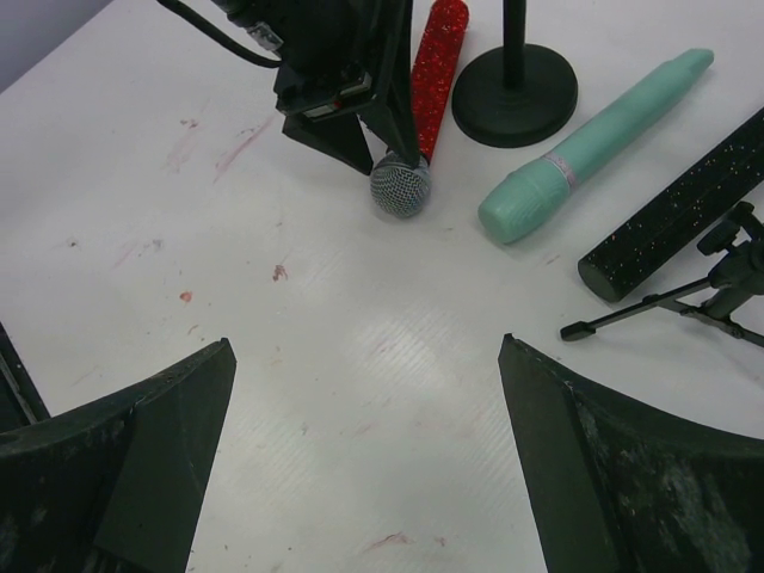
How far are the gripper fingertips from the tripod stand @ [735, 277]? approx. 21.2 cm
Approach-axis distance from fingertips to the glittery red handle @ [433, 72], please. approx. 33.9 cm
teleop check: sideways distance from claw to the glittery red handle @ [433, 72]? 5.2 cm to the right
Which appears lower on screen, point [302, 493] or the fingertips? point [302, 493]
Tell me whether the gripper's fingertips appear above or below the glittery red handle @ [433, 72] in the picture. below
